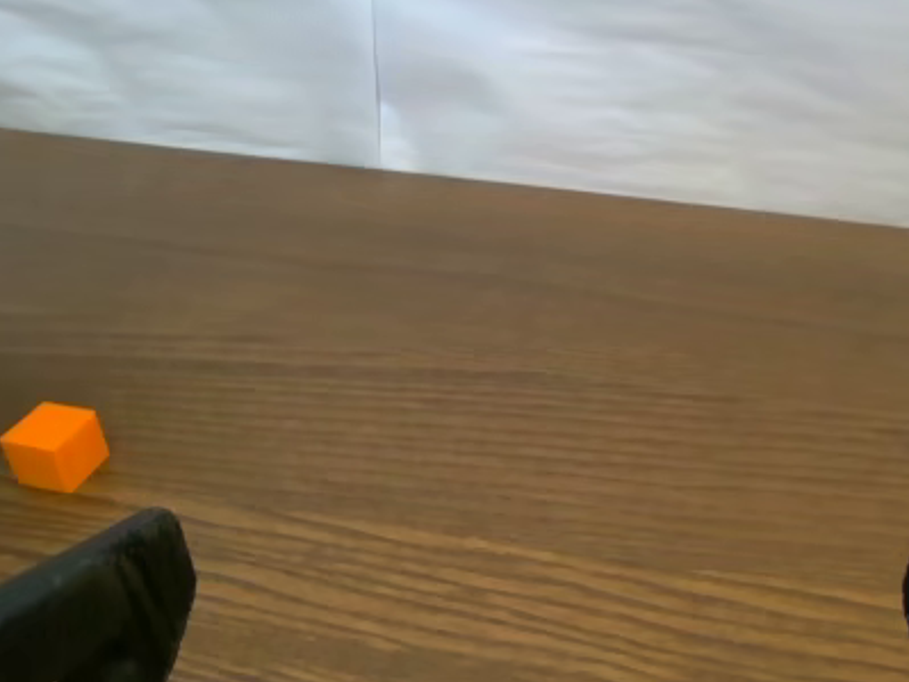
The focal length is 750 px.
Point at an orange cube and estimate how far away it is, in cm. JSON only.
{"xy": [53, 450], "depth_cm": 30.8}
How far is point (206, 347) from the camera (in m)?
0.413
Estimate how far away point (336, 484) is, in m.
0.335
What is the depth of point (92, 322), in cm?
42.5
